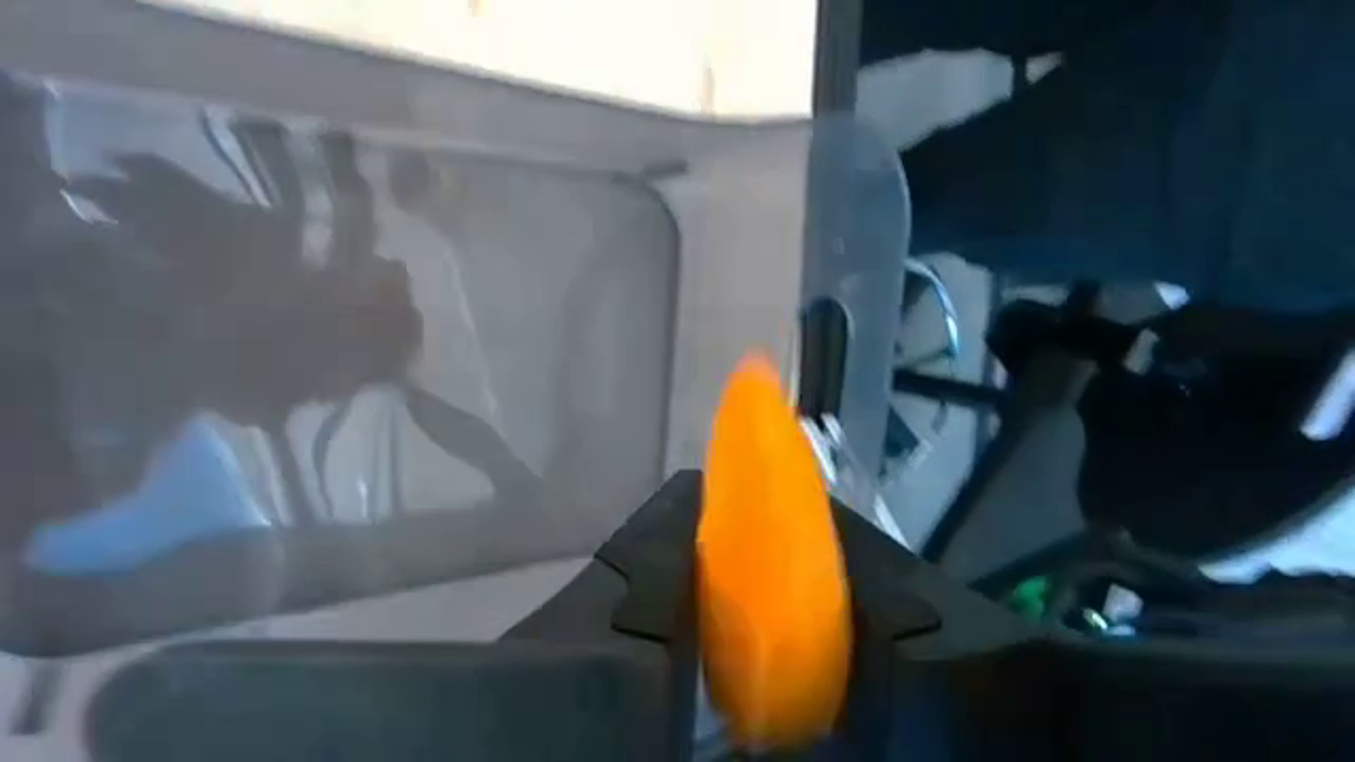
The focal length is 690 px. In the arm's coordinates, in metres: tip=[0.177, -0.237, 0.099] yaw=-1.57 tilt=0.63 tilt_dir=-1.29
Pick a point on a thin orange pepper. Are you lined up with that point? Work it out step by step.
Thin orange pepper: pixel (773, 555)
Spot straight below the gripper: (500, 396)
Offset right in the picture ≈ -0.021 m, after correcting for the viewing angle (in raw pixels, the point is right of the landing spot)
Offset up in the picture ≈ 0.008 m, after correcting for the viewing angle (in raw pixels, the point is below the landing spot)
Picture right, in the arm's axes = (cos(yaw), sin(yaw)) = (cos(-1.57), sin(-1.57)) = (0.001, -1.000)
Picture up, in the arm's axes = (-sin(yaw), cos(yaw)) = (1.000, 0.001)
Move = offset right · picture right + offset up · picture up = -0.021 · (0.001, -1.000) + 0.008 · (1.000, 0.001) = (0.008, 0.021) m
Goal = tip + move = (0.177, -0.237) + (0.008, 0.021) = (0.185, -0.216) m
Distance to move = √(0.008² + 0.021²) = 0.022 m
Lined up (within 0.02 m)? 0.022 ≥ 0.02, so no
